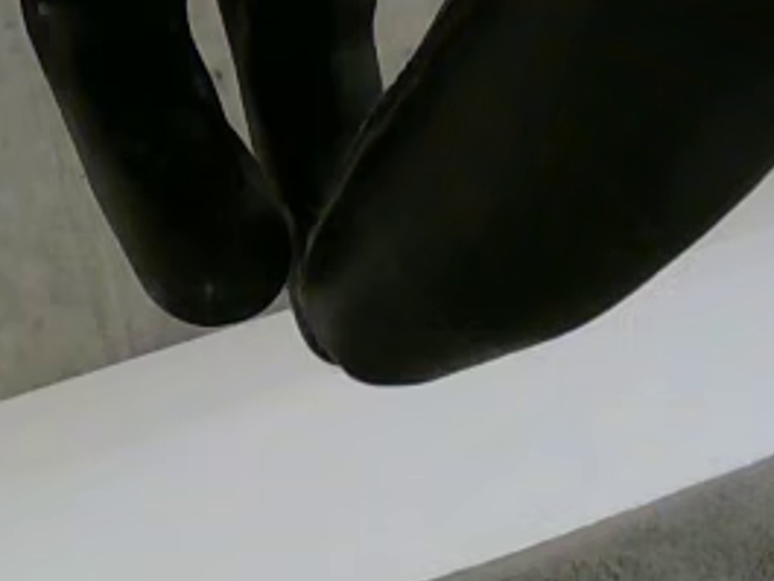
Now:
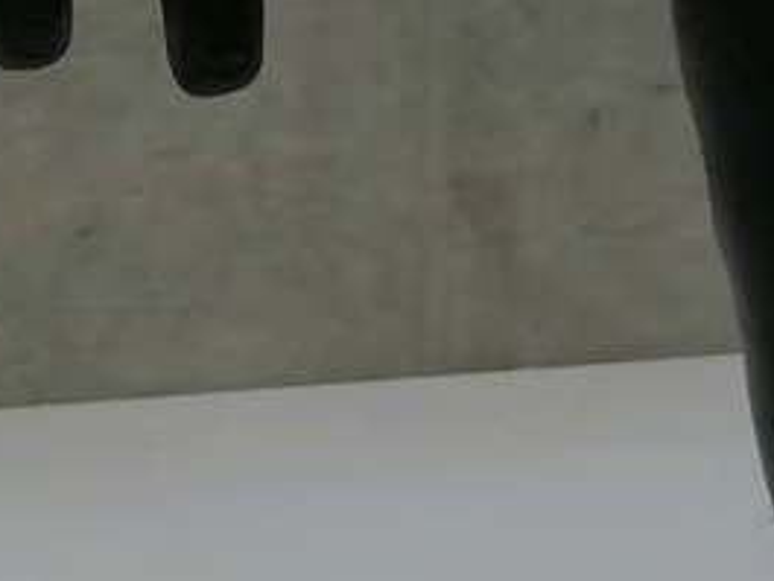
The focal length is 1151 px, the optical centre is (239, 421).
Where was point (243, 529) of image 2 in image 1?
out of view
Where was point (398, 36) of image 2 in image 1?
[5, 29]
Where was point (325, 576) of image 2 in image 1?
out of view
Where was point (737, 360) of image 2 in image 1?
hidden
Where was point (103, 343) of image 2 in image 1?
out of view
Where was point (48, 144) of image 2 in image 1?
out of view
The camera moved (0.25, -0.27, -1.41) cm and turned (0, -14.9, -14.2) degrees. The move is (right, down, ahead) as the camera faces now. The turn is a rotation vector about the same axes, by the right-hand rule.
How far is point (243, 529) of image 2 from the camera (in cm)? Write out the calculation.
Match in image 1: out of view, so can't triangulate
Depth ≈ 46.9 cm
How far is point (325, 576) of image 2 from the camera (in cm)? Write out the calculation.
Match in image 1: out of view, so can't triangulate
Depth ≈ 42.3 cm
